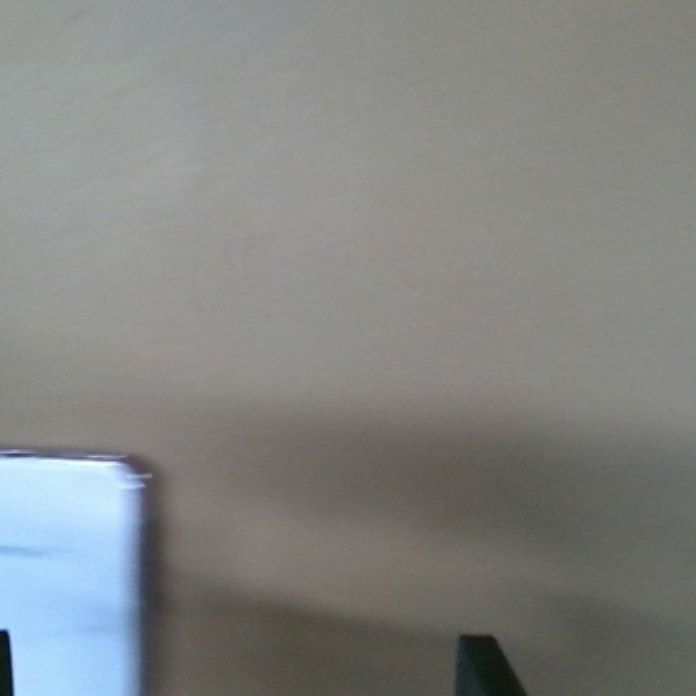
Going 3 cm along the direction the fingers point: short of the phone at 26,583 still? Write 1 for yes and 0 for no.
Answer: 1
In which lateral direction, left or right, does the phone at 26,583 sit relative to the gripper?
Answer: left
